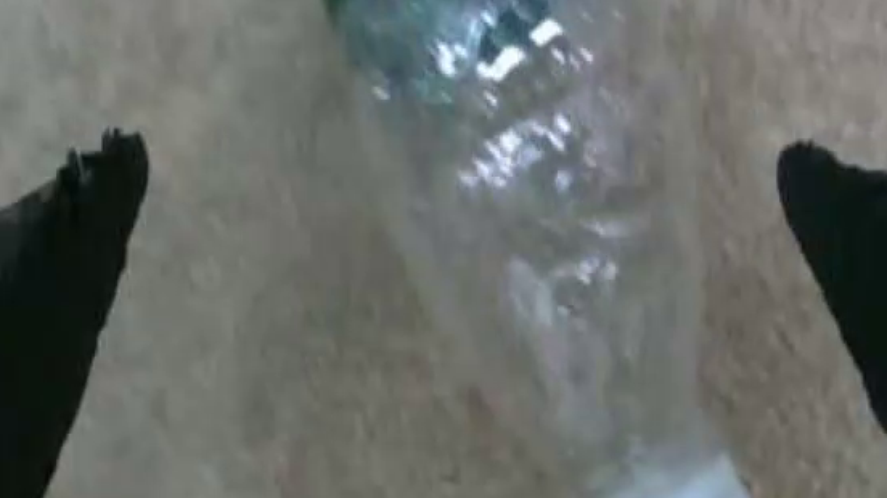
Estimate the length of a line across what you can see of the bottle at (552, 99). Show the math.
Actual size ≈ 5.3 cm
Edge pixels: (369, 157), (667, 63)
Size in pixels = sqrt((667 - 369)^2 + (157 - 63)^2) = 312 px
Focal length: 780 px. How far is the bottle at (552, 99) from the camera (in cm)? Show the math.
Depth = focal length * actual size / size in pixels = 780 * 5.3 / 312 = 13.2 cm
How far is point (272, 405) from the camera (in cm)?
17.0
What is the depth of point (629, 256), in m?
0.130
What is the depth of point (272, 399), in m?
0.170
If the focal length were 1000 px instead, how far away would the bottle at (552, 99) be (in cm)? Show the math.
Depth = focal length * actual size / size in pixels = 1000 * 5.3 / 312 = 17.0 cm
